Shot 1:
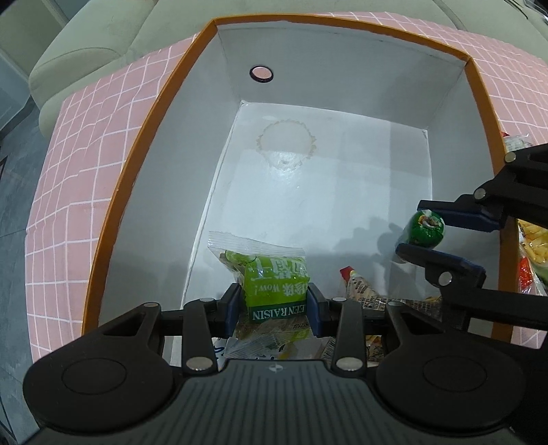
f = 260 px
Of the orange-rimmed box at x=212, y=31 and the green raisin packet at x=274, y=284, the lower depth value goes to the green raisin packet.
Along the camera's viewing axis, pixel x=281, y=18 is 147 mm out.
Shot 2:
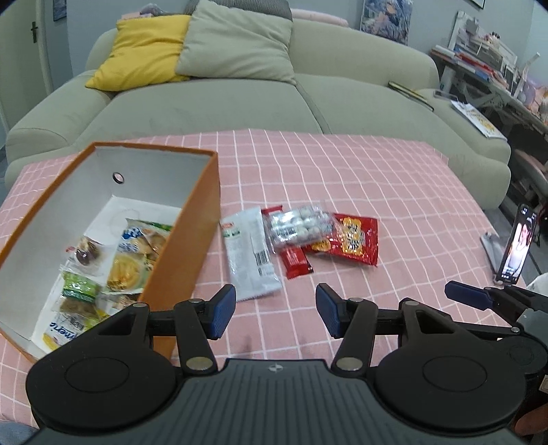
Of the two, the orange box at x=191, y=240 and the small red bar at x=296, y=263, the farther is the small red bar.
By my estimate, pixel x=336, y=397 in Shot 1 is 46 mm from the camera.
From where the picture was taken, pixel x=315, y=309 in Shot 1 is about 111 mm away.
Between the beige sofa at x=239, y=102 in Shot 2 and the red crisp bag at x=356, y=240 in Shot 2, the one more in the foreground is the red crisp bag.
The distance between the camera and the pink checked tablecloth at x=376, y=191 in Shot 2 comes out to 467 mm.
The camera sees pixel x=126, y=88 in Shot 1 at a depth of 296 mm.
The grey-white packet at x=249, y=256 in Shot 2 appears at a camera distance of 317 mm.
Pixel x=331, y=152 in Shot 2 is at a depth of 543 mm.
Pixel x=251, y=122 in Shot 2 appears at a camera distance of 611 mm.
